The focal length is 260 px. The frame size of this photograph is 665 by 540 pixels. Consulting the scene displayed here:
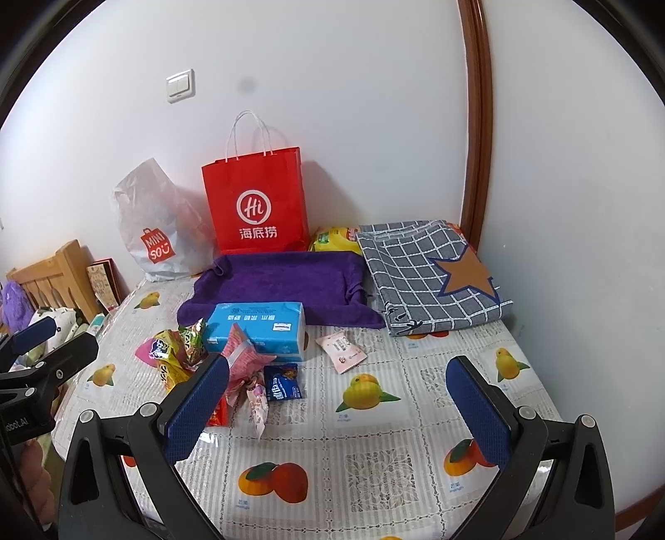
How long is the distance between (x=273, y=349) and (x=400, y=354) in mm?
193

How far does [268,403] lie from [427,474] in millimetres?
225

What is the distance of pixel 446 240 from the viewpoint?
56.7 centimetres

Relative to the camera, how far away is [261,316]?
376 millimetres

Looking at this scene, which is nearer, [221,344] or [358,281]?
[221,344]

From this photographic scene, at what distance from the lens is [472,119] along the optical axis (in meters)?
0.516

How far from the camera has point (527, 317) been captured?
46.7 cm

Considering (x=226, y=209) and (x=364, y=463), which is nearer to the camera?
(x=364, y=463)

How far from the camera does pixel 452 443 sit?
0.819ft

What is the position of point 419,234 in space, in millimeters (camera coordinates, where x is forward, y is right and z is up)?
(603, 202, 120)

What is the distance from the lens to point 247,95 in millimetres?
489

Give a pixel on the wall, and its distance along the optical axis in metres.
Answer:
[332, 138], 0.572 metres

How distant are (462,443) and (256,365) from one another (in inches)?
11.33

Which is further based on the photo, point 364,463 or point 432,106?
point 432,106

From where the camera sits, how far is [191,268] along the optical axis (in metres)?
0.585

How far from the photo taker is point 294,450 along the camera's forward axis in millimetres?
258

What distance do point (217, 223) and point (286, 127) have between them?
0.970 feet

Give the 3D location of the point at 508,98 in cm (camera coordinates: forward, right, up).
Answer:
(38.8, 41.1, 44.2)
